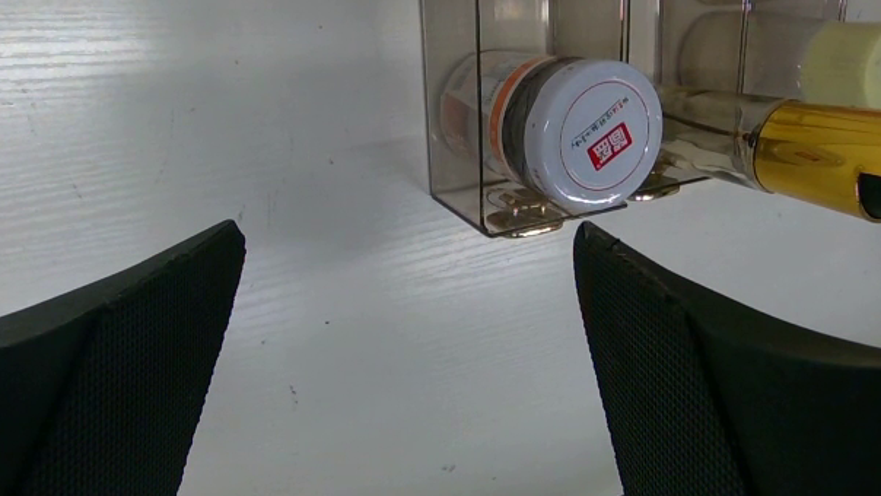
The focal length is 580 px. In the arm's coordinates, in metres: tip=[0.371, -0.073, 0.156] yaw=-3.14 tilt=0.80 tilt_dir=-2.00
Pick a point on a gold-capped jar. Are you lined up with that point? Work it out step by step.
Gold-capped jar: at (821, 161)
Going straight down, the gripper lands at: (298, 153)
Offset right in the image ~ 0.172 m
Offset up in the image ~ 0.008 m
Image right, in the arm's axes = (cos(yaw), sin(yaw)) = (cos(-3.14), sin(-3.14)) = (-1.000, -0.002)
Image up, in the arm's axes = (-sin(yaw), cos(yaw)) = (0.002, -1.000)
Move = offset right * image right + offset up * image up = 0.172 * (-1.000, -0.002) + 0.008 * (0.002, -1.000) = (-0.172, -0.008) m
Goal = tip + move = (0.371, -0.073) + (-0.172, -0.008) = (0.199, -0.081) m
Distance to move = sqrt((-0.172)**2 + (-0.008)**2) = 0.172 m
Lined up (within 0.02 m)? 0.172 >= 0.02, so no
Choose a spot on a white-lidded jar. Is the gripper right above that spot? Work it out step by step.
White-lidded jar: at (588, 134)
Going straight down, the gripper lands at: (298, 153)
Offset right in the image ~ 0.094 m
Offset up in the image ~ 0.016 m
Image right, in the arm's axes = (cos(yaw), sin(yaw)) = (cos(-3.14), sin(-3.14)) = (-1.000, -0.002)
Image up, in the arm's axes = (-sin(yaw), cos(yaw)) = (0.002, -1.000)
Move = offset right * image right + offset up * image up = 0.094 * (-1.000, -0.002) + 0.016 * (0.002, -1.000) = (-0.094, -0.016) m
Goal = tip + move = (0.371, -0.073) + (-0.094, -0.016) = (0.277, -0.089) m
Distance to move = sqrt((-0.094)**2 + (-0.016)**2) = 0.095 m
Lined up (within 0.02 m)? 0.095 >= 0.02, so no
